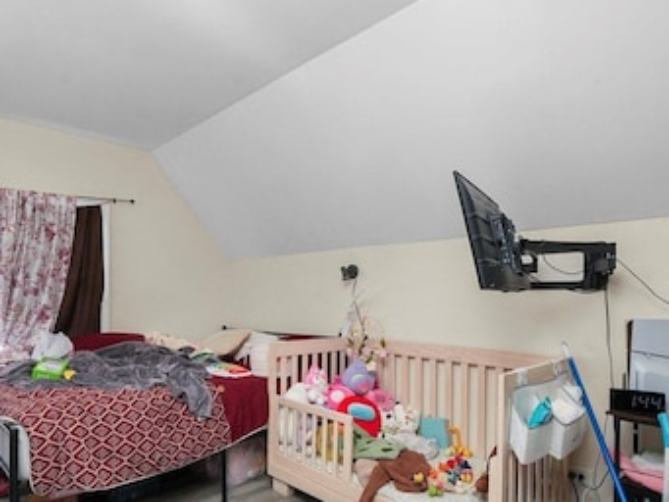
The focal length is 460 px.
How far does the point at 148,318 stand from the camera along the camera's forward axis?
3.95 m

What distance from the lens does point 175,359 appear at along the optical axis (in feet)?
9.61

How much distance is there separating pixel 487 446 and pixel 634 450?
0.69 meters

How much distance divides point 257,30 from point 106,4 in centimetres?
69

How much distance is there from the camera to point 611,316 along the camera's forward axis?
2384mm

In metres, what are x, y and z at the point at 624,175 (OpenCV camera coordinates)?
(1.28, -0.32, 2.31)

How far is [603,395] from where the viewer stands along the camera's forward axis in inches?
93.4

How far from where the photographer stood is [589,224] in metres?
2.54

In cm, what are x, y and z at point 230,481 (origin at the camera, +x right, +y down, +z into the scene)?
(-68, 150, 279)

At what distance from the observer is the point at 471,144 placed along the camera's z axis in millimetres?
2549

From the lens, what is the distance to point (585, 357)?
95.9 inches

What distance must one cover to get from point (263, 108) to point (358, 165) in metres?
0.71

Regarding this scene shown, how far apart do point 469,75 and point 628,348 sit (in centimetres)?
144

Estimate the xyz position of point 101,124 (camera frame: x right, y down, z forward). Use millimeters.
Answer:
(-1807, -950, 3434)

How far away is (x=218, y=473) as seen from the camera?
295 centimetres

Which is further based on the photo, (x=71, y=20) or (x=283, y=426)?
(x=283, y=426)

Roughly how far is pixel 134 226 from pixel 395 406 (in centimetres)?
267

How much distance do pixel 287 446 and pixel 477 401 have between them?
114 centimetres

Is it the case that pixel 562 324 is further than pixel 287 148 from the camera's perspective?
No

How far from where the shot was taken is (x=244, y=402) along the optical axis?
2.70m

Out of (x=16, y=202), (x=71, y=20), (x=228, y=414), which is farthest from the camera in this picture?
(x=16, y=202)

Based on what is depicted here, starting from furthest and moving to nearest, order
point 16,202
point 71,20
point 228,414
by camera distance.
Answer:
point 16,202, point 228,414, point 71,20

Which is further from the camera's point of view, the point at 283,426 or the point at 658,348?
the point at 283,426
